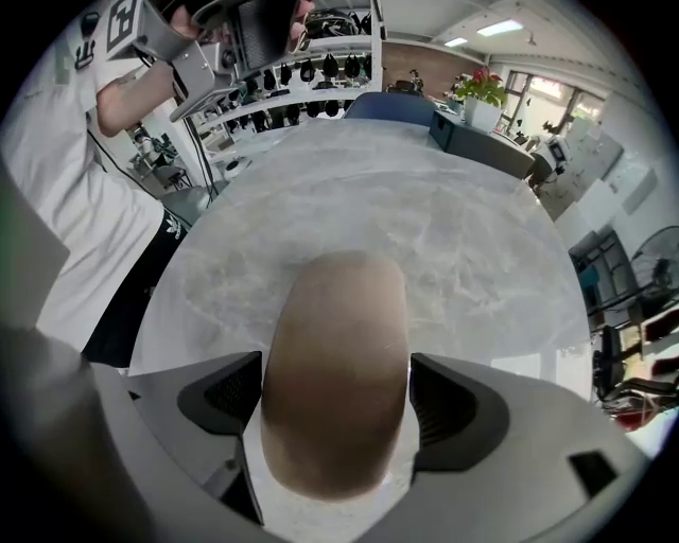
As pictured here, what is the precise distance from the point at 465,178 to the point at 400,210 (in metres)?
0.181

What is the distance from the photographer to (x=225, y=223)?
0.679 feet

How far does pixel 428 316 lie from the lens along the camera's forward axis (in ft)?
0.429

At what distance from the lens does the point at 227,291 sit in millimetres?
158

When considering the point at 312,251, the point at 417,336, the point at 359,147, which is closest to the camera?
the point at 417,336

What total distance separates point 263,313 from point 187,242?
202mm

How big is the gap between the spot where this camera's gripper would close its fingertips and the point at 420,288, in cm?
10.3

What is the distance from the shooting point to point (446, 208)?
0.184m

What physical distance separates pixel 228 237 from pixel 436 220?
0.899 feet

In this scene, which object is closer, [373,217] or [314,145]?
[373,217]

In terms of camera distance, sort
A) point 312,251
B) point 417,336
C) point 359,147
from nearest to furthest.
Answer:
point 417,336 < point 312,251 < point 359,147

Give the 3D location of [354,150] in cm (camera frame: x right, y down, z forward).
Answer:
(3.8, -25.2, 27.0)

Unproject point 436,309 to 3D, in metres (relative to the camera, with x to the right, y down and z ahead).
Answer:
(0.093, 0.030, 0.132)

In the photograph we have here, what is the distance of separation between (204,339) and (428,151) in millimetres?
493

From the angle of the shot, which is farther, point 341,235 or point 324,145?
point 324,145

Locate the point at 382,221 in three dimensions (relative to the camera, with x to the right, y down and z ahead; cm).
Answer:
(5.5, -6.6, 18.0)

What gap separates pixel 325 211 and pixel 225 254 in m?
0.139

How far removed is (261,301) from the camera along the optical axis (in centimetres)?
14.9

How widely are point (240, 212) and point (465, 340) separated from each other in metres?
0.319

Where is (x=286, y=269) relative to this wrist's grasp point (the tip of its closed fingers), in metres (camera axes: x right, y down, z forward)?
(-0.043, -0.060, 0.056)

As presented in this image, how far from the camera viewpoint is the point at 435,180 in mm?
212

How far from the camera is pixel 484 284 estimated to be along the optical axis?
134mm

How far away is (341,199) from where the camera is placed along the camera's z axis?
202 millimetres

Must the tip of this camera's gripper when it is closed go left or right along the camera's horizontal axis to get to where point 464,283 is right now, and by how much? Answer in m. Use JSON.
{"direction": "right", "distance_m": 0.138}

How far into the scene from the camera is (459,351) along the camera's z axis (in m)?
0.114

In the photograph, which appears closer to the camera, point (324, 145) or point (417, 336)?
point (417, 336)
